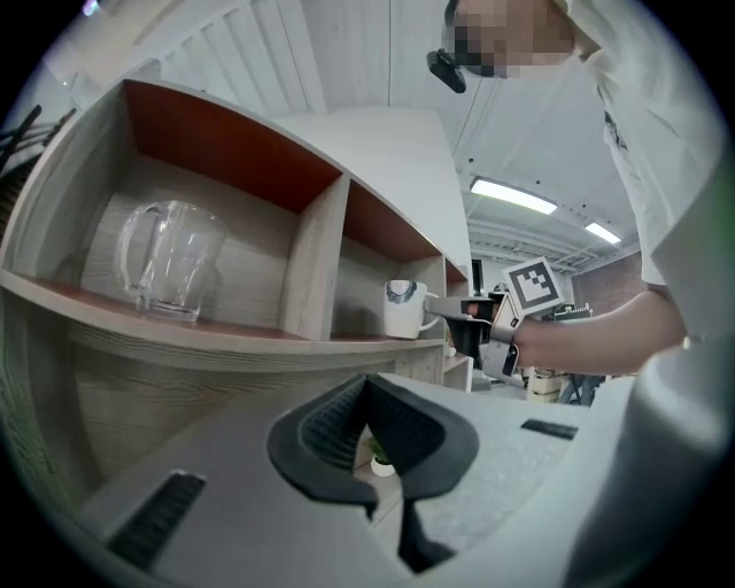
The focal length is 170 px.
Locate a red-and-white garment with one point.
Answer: There isn't a red-and-white garment in this view.
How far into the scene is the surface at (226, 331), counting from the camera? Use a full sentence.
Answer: The camera's distance to the surface at (226, 331) comes out to 120 millimeters.
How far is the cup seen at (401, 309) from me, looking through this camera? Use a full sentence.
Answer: The cup seen at (401, 309) sits 279 millimeters from the camera.
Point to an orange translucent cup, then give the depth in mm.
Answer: I don't see any orange translucent cup in this image.
